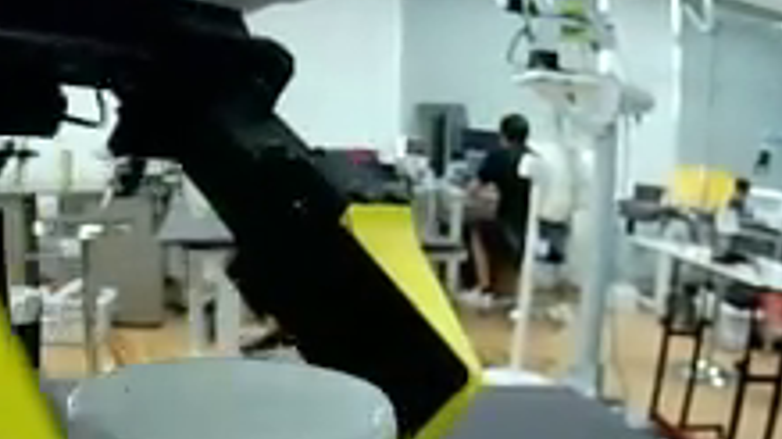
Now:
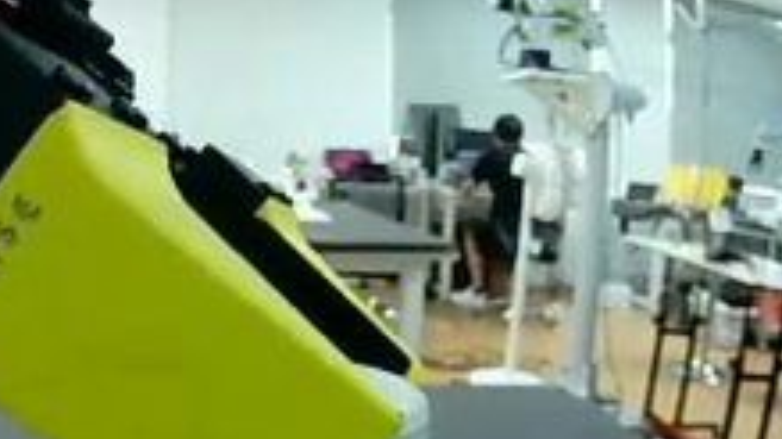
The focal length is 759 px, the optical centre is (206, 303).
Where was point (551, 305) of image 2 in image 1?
[558, 305]
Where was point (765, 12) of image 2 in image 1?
[773, 14]
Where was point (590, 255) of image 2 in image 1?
[597, 256]
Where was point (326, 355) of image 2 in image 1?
moved
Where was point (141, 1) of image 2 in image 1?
hidden
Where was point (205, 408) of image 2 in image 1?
moved
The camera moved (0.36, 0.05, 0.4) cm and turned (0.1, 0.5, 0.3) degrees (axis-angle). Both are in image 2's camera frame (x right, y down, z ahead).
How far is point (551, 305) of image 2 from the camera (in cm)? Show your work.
Same point in image 1: (558, 305)
Lens distortion: too large to triangulate
Depth ≈ 415.5 cm
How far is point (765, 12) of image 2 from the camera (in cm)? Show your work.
Same point in image 1: (773, 14)
Lens distortion: too large to triangulate
Depth ≈ 421.0 cm
